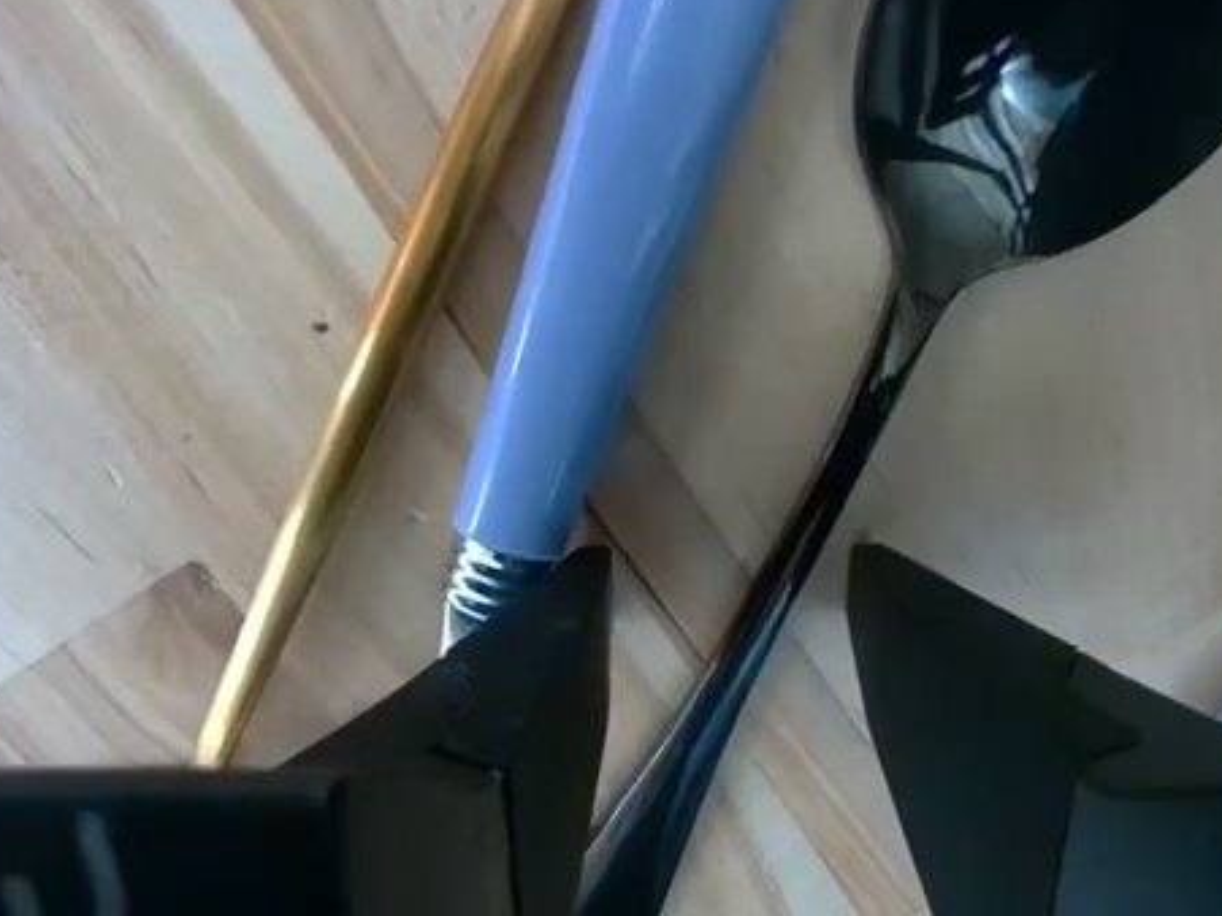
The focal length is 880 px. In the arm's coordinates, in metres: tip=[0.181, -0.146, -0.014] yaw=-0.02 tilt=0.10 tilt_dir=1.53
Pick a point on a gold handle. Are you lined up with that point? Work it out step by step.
Gold handle: at (396, 348)
Where the gripper would land: (738, 583)
Offset right in the picture ≈ -0.041 m
Offset up in the picture ≈ 0.030 m
Picture right, in the arm's axes = (cos(yaw), sin(yaw)) = (cos(-0.02), sin(-0.02)) = (1.000, -0.020)
Picture up, in the arm's axes = (-sin(yaw), cos(yaw)) = (0.020, 1.000)
Move = offset right × picture right + offset up × picture up = -0.041 × (1.000, -0.020) + 0.030 × (0.020, 1.000) = (-0.040, 0.031) m
Goal = tip + move = (0.181, -0.146) + (-0.040, 0.031) = (0.141, -0.115) m
Length of the move = √((-0.040)² + 0.031²) = 0.051 m
Lined up (within 0.02 m)? 0.051 ≥ 0.02, so no
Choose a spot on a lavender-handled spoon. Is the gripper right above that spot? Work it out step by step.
Lavender-handled spoon: at (611, 239)
Where the gripper would land: (738, 583)
Offset right in the picture ≈ -0.016 m
Offset up in the picture ≈ 0.043 m
Picture right, in the arm's axes = (cos(yaw), sin(yaw)) = (cos(-0.02), sin(-0.02)) = (1.000, -0.020)
Picture up, in the arm's axes = (-sin(yaw), cos(yaw)) = (0.020, 1.000)
Move = offset right × picture right + offset up × picture up = -0.016 × (1.000, -0.020) + 0.043 × (0.020, 1.000) = (-0.015, 0.043) m
Goal = tip + move = (0.181, -0.146) + (-0.015, 0.043) = (0.166, -0.103) m
Length of the move = √((-0.015)² + 0.043²) = 0.046 m
Lined up (within 0.02 m)? 0.046 ≥ 0.02, so no
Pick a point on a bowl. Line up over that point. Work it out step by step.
Bowl: at (1060, 90)
Where the gripper would land: (738, 583)
Offset right in the picture ≈ 0.031 m
Offset up in the picture ≈ 0.058 m
Picture right, in the arm's axes = (cos(yaw), sin(yaw)) = (cos(-0.02), sin(-0.02)) = (1.000, -0.020)
Picture up, in the arm's axes = (-sin(yaw), cos(yaw)) = (0.020, 1.000)
Move = offset right × picture right + offset up × picture up = 0.031 × (1.000, -0.020) + 0.058 × (0.020, 1.000) = (0.032, 0.057) m
Goal = tip + move = (0.181, -0.146) + (0.032, 0.057) = (0.213, -0.089) m
Length of the move = √(0.032² + 0.057²) = 0.065 m
Lined up to begin with (within 0.02 m)? 0.065 ≥ 0.02, so no
